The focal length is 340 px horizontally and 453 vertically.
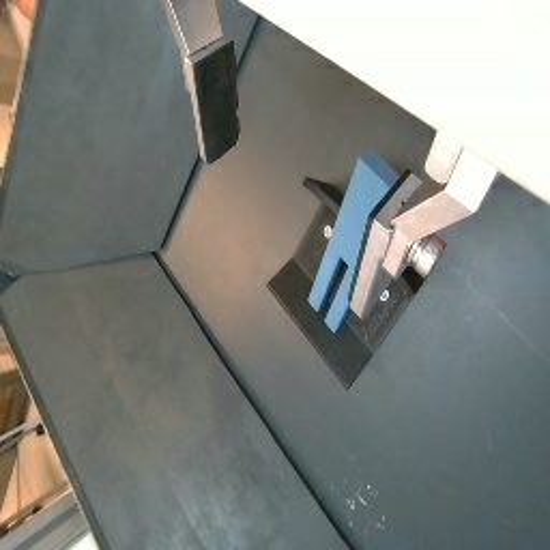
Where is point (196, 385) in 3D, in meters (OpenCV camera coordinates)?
(-0.094, 0.109, 0.438)

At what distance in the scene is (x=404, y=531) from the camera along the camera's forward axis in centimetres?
35.2

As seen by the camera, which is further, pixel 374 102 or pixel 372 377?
pixel 372 377

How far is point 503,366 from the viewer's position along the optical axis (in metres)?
0.30

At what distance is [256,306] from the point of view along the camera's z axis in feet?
1.40

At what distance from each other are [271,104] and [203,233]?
6.22 inches

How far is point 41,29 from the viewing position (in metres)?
0.37

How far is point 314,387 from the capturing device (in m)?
0.39

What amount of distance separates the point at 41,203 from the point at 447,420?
53.3 cm

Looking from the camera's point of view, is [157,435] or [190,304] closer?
[157,435]

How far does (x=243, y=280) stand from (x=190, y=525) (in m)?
0.22

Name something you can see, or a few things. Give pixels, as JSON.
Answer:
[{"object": "fixture", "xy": [355, 280]}]

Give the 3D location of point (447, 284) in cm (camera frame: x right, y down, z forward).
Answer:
(16.9, 0.7, 31.5)

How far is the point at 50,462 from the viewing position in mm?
2243

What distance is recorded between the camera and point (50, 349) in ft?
1.49

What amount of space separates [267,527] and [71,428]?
0.26 meters

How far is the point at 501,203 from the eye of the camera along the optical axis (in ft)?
0.95
